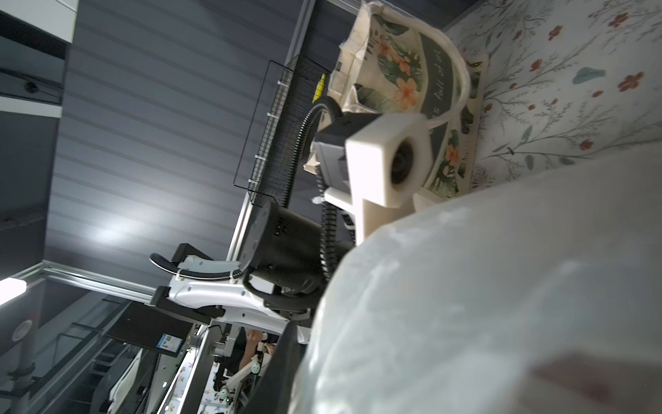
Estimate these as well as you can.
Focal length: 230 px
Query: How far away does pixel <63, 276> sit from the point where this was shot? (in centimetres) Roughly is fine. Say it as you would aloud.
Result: Seventy-two centimetres.
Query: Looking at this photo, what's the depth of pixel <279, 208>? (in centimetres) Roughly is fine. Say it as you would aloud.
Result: Eighteen centimetres.
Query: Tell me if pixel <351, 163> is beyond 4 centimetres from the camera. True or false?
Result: True.
